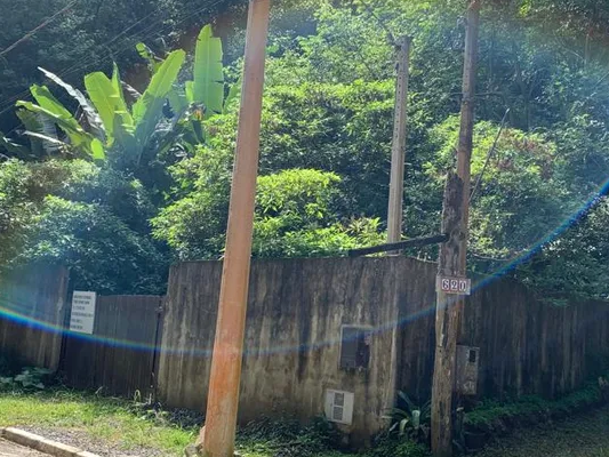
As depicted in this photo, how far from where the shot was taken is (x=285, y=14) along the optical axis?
25.3 m

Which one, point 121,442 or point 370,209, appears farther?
point 370,209

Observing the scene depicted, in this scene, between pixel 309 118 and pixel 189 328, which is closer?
pixel 189 328

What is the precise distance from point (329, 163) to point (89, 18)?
1315cm

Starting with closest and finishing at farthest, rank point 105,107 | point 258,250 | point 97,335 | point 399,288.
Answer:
1. point 399,288
2. point 258,250
3. point 97,335
4. point 105,107

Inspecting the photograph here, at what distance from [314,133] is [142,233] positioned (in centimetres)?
421

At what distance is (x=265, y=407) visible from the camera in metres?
9.30

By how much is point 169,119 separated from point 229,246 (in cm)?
1218

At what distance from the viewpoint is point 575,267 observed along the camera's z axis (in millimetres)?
12011

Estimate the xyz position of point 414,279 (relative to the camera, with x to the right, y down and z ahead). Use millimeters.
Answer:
(1295, 600, 8558)

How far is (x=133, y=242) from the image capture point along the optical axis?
14.6 metres

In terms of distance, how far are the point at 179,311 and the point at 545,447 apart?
5.44 m

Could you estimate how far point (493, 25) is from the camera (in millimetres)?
15779

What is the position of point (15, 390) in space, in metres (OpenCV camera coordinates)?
(-4.98, 2.80, 12.93)

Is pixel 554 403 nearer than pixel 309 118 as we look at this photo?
Yes

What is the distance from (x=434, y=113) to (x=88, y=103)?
8.21 meters

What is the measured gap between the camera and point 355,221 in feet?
41.9

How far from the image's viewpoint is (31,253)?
1382 centimetres

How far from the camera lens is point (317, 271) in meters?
9.18

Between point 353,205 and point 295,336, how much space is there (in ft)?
19.0

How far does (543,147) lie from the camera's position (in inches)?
516

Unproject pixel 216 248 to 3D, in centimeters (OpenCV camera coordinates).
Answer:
(-146, 34, 1234)

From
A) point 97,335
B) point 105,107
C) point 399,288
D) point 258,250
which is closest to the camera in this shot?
point 399,288
